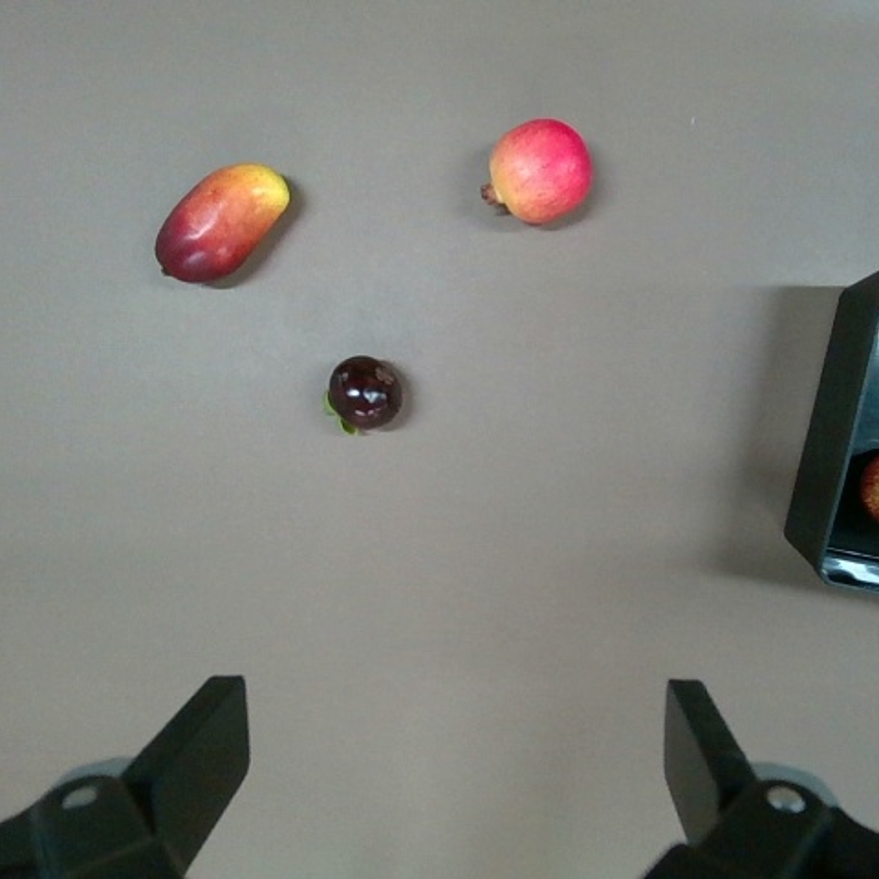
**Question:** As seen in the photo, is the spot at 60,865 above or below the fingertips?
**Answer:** below

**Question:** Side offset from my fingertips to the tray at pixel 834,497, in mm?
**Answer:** 252 mm to the right

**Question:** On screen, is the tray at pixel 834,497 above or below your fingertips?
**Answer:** above

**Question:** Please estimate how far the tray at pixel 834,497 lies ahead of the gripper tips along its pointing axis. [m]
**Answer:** 0.351 m

